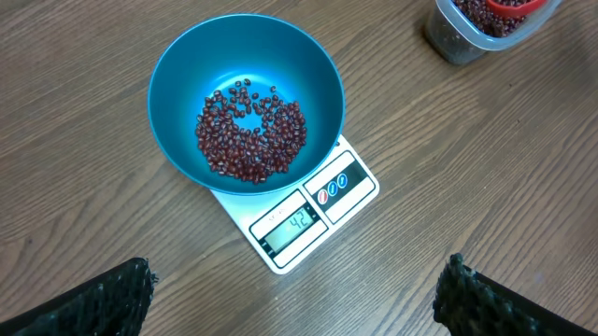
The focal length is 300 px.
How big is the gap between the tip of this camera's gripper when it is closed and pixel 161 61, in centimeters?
23.3

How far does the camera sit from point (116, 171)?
0.330 metres

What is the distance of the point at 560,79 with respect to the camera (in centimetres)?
43.4

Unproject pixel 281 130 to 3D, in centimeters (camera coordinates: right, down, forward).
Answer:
(-2.0, -4.0, 31.7)

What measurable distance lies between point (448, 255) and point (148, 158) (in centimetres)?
36.2

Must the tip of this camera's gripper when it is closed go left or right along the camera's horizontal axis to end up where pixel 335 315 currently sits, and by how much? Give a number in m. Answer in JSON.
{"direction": "right", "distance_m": 0.039}

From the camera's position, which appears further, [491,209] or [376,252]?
[491,209]

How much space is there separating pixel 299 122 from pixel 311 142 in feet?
0.084

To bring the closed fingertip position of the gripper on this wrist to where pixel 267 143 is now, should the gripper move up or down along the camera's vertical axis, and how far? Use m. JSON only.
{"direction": "up", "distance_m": 0.060}

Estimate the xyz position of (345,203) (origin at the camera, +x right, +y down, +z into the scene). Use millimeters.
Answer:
(49, 39, 336)

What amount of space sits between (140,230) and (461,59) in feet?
1.438

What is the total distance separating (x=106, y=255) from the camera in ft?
1.016

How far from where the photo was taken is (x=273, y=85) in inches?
13.12

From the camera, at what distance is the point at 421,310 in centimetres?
33.6

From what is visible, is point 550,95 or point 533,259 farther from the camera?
point 550,95

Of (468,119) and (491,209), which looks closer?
(491,209)

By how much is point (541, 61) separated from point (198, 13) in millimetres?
486

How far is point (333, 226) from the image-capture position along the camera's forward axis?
330 millimetres

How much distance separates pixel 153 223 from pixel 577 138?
0.557 m

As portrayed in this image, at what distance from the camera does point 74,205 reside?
0.317 m

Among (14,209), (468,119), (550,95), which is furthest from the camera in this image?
(550,95)

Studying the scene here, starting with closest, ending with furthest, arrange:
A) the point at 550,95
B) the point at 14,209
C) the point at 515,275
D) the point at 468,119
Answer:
the point at 14,209 → the point at 515,275 → the point at 468,119 → the point at 550,95

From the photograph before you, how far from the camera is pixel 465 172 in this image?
0.382 metres

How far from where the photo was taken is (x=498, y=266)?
0.360 metres

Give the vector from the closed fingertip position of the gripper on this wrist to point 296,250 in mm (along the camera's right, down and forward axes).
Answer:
(-3, 52, 223)

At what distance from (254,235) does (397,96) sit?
0.251 meters

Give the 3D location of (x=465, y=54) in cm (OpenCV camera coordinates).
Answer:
(21.0, -14.5, 38.2)
